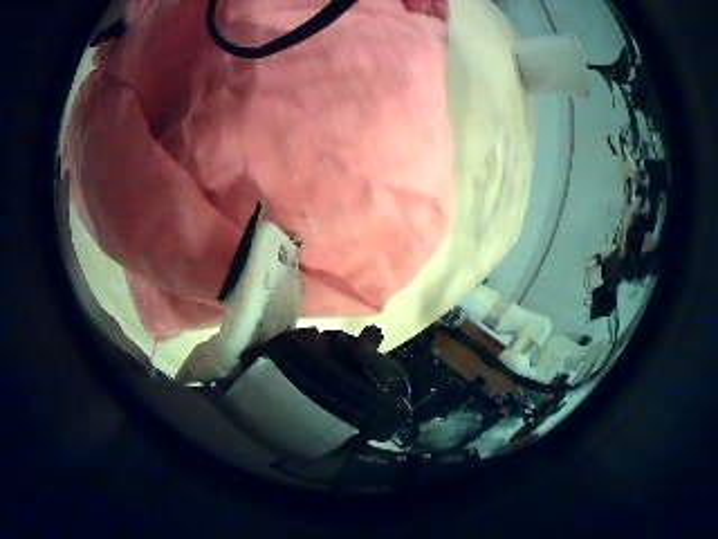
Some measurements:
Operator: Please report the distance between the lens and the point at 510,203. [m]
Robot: I'd say 0.346 meters.
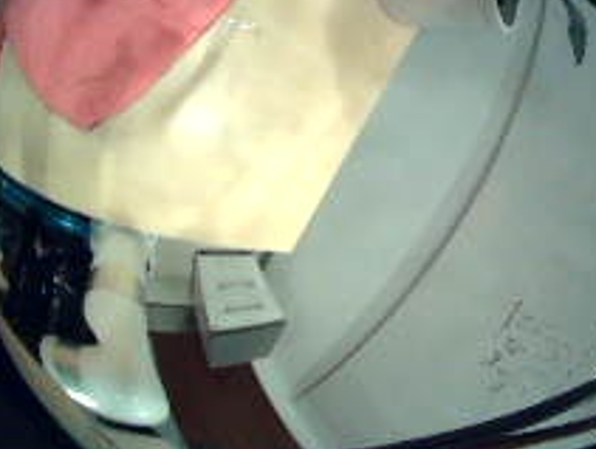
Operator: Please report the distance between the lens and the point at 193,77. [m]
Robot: I'd say 0.222 meters.
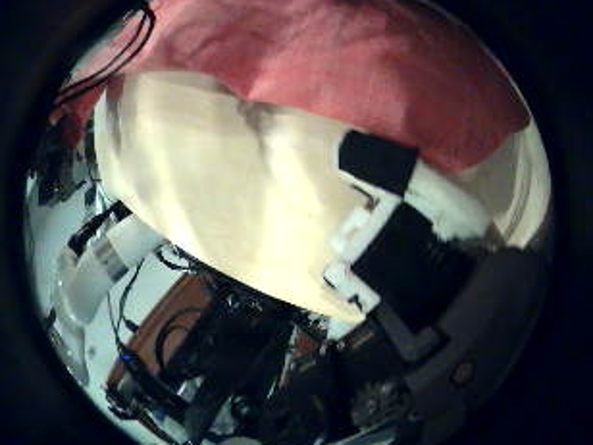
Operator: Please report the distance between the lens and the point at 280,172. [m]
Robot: I'd say 0.069 meters.
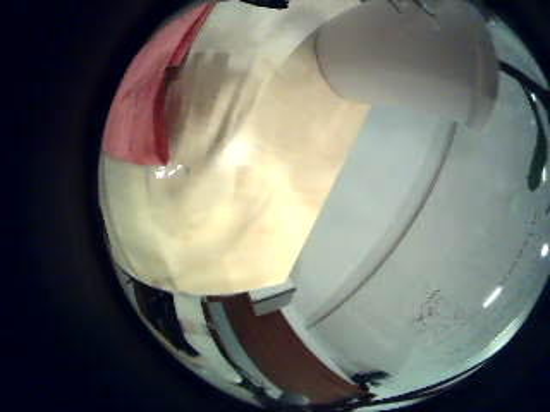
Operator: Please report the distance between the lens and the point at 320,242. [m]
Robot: I'd say 0.854 meters.
